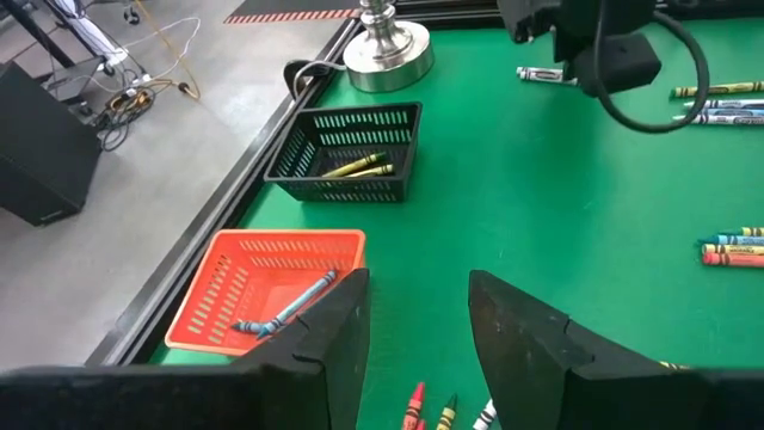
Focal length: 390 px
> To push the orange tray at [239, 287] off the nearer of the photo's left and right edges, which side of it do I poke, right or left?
right
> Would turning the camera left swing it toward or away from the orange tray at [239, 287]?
toward
